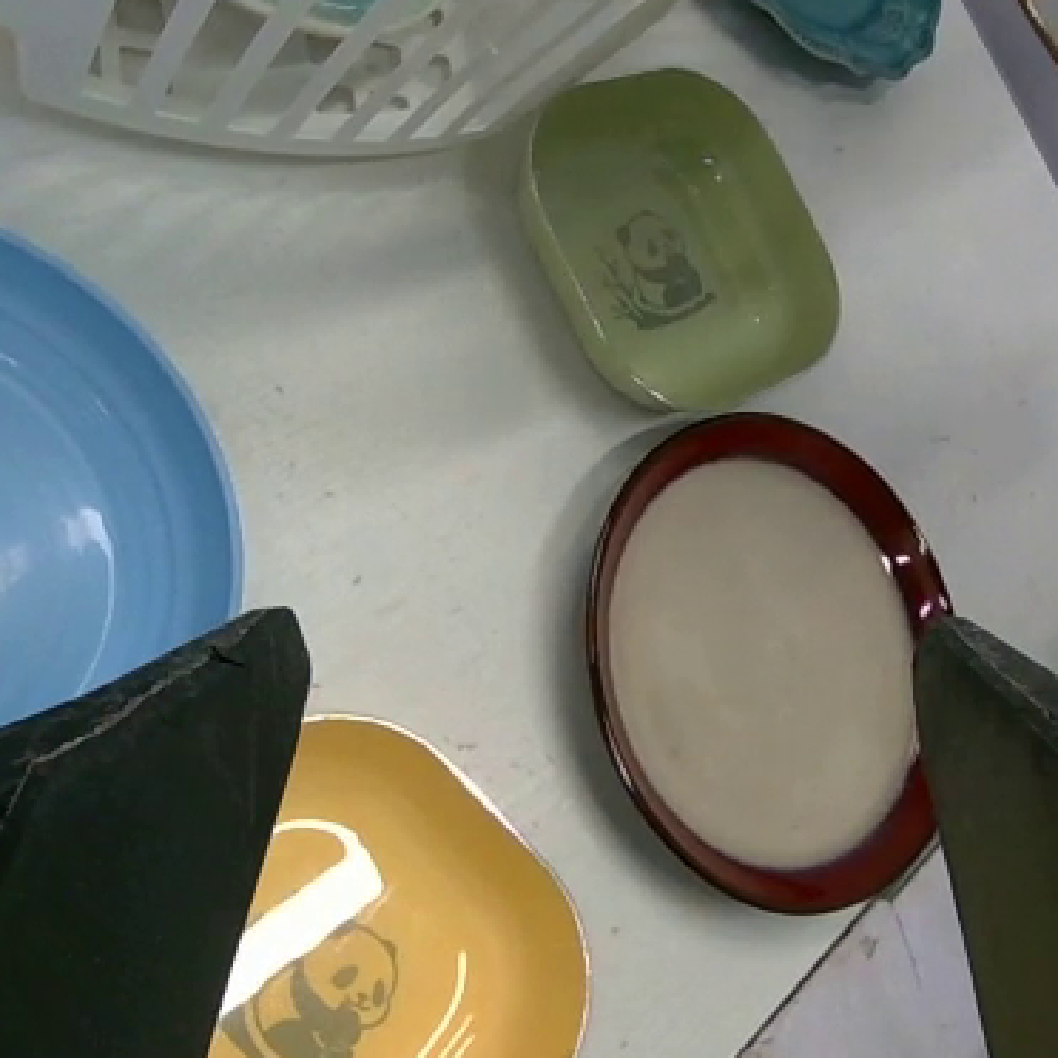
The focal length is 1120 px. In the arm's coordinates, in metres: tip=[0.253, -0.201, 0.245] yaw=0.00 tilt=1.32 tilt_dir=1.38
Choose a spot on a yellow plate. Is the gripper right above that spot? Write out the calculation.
Yellow plate: pixel (410, 979)
Spot straight below the gripper: (166, 798)
Error right in the image: about 0.080 m
Error up in the image: about -0.050 m
Image right, in the arm's axes = (cos(yaw), sin(yaw)) = (cos(0.00), sin(0.00)) = (1.000, 0.000)
Image up, in the arm's axes = (-sin(yaw), cos(yaw)) = (0.000, 1.000)
Move = error right * image right + error up * image up = 0.080 * (1.000, 0.000) + (-0.050) * (0.000, 1.000) = (0.080, -0.050) m
Target = tip + move = (0.253, -0.201) + (0.080, -0.050) = (0.333, -0.251) m
Length of the move = sqrt(0.080^2 + (-0.050)^2) = 0.094 m
Lined up (within 0.02 m)? 0.094 >= 0.02, so no
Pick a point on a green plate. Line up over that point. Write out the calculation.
Green plate: pixel (669, 220)
Spot straight below the gripper: (166, 798)
Error right in the image: about 0.171 m
Error up in the image: about 0.262 m
Image right, in the arm's axes = (cos(yaw), sin(yaw)) = (cos(0.00), sin(0.00)) = (1.000, 0.000)
Image up, in the arm's axes = (-sin(yaw), cos(yaw)) = (0.000, 1.000)
Move = error right * image right + error up * image up = 0.171 * (1.000, 0.000) + 0.262 * (0.000, 1.000) = (0.171, 0.262) m
Target = tip + move = (0.253, -0.201) + (0.171, 0.262) = (0.424, 0.061) m
Length of the move = sqrt(0.171^2 + 0.262^2) = 0.313 m
Already lined up (within 0.02 m)? 0.313 >= 0.02, so no
